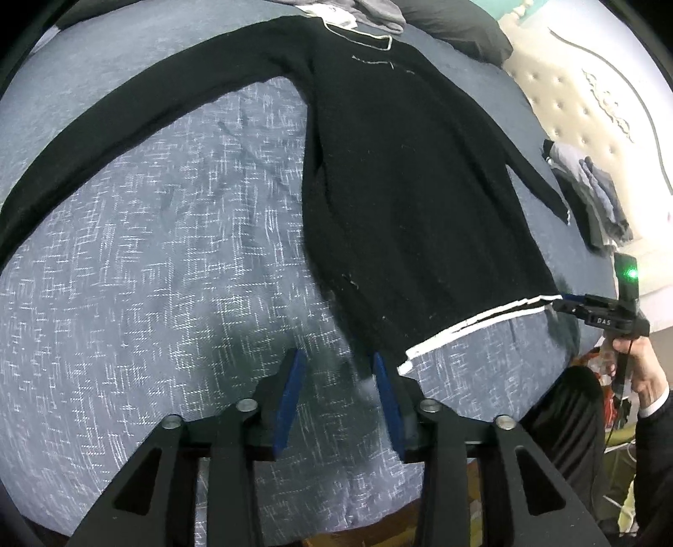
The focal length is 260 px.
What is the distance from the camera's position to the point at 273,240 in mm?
190

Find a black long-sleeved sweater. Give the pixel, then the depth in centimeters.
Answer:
(412, 180), 25.1 centimeters

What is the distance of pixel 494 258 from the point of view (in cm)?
27.8

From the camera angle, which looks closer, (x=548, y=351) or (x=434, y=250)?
(x=434, y=250)

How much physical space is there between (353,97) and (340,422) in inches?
13.21

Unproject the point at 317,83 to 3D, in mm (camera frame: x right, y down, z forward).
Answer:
(-23, -237, 233)

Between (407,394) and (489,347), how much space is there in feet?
0.676

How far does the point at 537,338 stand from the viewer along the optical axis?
11.00 inches

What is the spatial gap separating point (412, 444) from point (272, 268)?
0.152 metres

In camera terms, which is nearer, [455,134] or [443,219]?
[443,219]

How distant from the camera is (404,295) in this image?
0.210 metres

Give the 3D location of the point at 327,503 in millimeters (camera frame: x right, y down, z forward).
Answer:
(-7, 158, 138)

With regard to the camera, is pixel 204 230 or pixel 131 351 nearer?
pixel 131 351

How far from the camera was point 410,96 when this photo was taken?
311mm

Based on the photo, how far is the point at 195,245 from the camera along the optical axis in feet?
0.529

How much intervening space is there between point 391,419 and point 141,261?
17.6 centimetres

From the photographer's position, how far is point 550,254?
1.219 ft

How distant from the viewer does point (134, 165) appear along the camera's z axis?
0.148 metres

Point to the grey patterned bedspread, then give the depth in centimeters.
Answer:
(147,294), 13.9 centimeters

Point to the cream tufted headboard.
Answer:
[589, 97]
